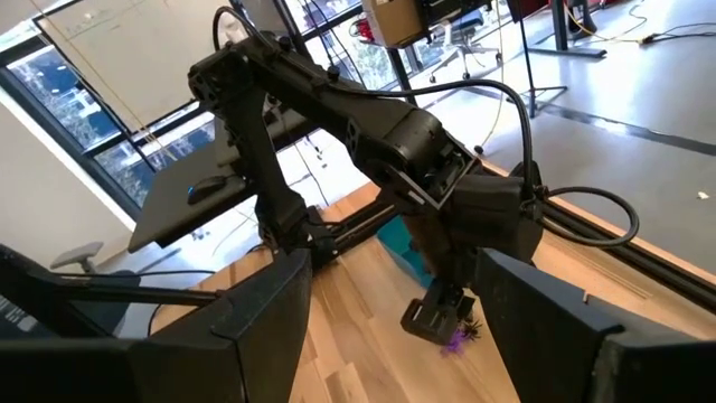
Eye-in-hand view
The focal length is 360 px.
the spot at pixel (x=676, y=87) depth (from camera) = 210 centimeters
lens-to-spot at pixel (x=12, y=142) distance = 265 centimeters
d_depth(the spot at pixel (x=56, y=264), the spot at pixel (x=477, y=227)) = 135 centimeters
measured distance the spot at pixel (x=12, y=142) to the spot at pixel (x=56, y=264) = 168 centimeters
